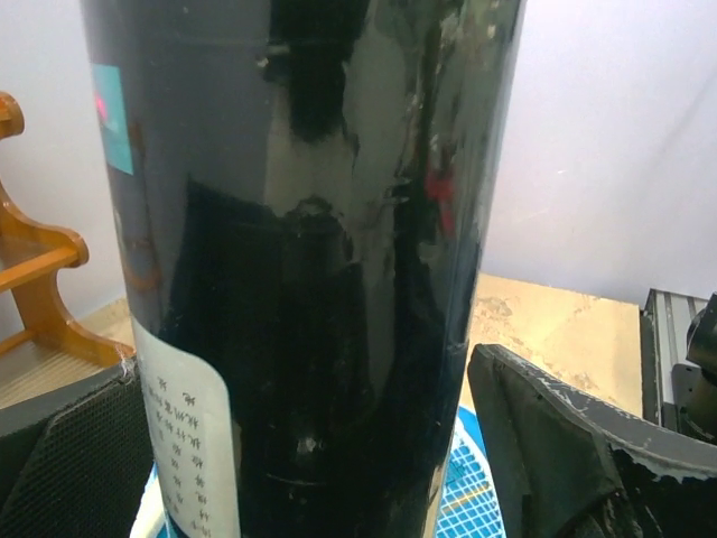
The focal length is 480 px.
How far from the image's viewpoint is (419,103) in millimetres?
63

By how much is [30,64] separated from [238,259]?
654 millimetres

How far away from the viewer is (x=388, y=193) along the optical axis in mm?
66

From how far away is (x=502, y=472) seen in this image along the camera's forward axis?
3.73 inches

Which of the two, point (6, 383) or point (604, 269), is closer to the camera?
point (6, 383)

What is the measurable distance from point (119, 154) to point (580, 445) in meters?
0.081

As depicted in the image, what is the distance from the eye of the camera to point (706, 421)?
44.1cm

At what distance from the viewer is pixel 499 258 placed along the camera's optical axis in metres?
0.806

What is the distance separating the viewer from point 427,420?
0.288ft

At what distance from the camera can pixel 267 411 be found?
0.248ft

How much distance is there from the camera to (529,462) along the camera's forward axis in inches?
3.25

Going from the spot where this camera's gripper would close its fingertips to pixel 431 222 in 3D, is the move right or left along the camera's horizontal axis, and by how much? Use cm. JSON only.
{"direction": "right", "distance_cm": 1.8}

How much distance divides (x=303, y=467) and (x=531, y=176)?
2.389 ft

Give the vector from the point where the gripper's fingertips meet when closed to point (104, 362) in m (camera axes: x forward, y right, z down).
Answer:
(0.412, -0.290, 0.083)

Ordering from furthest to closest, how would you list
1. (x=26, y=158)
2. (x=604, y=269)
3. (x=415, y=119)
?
(x=604, y=269) → (x=26, y=158) → (x=415, y=119)

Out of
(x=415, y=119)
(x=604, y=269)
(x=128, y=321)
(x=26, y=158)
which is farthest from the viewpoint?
(x=604, y=269)

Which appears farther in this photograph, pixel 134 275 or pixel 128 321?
pixel 128 321

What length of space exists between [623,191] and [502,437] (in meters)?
0.698

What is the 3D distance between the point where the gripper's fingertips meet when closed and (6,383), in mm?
541

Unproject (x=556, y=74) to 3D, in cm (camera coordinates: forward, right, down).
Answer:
(66.6, 27.4, -26.9)

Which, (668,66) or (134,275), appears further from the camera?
(668,66)

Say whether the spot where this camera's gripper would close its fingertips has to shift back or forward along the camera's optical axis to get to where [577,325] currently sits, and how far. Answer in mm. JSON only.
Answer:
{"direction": "forward", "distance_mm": 503}

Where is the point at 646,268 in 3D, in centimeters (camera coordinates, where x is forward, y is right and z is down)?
(70.7, 42.7, -0.1)

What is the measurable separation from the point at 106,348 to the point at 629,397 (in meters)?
0.590

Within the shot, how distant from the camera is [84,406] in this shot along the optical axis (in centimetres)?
8.3

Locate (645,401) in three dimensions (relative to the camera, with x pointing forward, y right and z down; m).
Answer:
(0.515, 0.311, 0.144)
